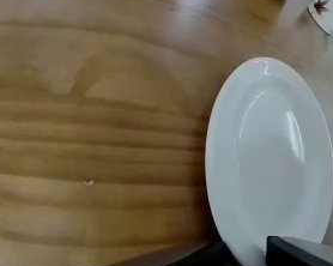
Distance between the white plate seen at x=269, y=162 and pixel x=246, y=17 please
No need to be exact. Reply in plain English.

The actual distance between the white plate seen at x=269, y=162 and pixel x=246, y=17 is close to 17cm.

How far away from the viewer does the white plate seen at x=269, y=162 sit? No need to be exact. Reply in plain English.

The distance from the camera to the white plate seen at x=269, y=162 is 11cm.

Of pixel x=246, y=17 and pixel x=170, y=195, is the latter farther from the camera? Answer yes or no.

No

